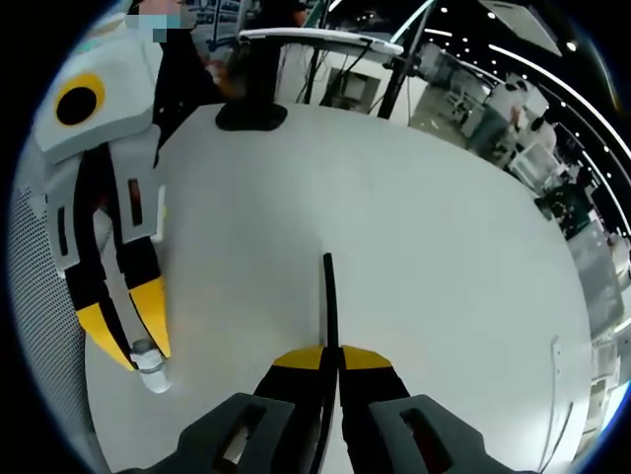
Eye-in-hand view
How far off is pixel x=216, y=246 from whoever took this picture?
5.7 in
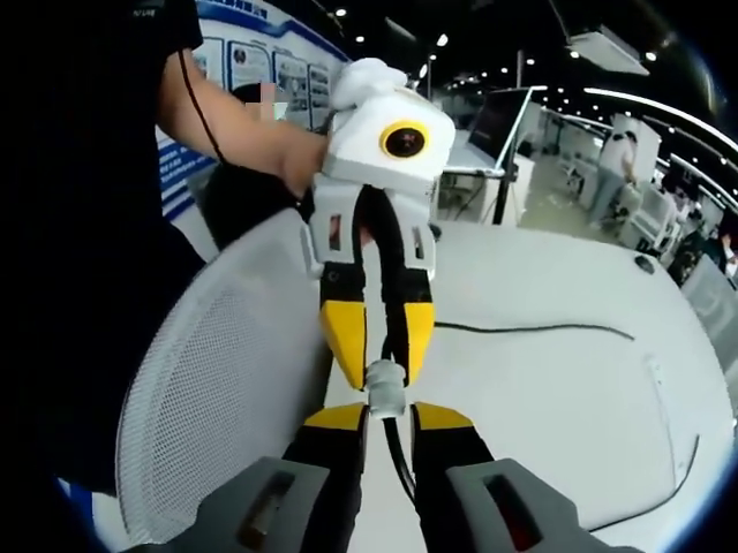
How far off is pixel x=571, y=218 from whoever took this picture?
95.0 in
